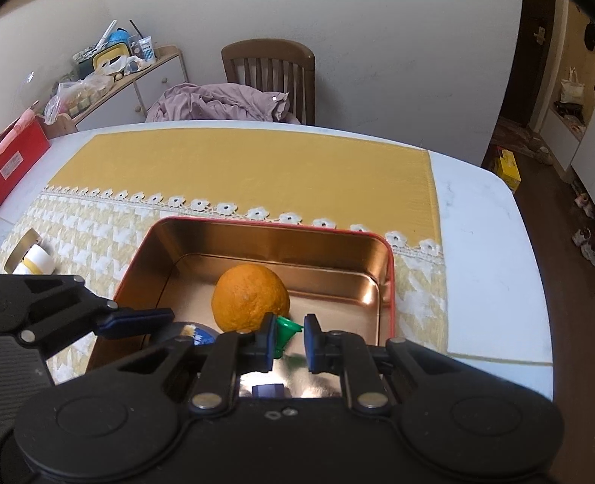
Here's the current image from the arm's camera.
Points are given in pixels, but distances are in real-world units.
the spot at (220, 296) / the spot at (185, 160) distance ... 26.5 centimetres
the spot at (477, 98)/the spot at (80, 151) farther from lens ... The spot at (477, 98)
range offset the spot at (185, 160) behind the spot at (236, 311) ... 19.6 centimetres
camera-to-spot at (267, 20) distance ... 77.4 centimetres
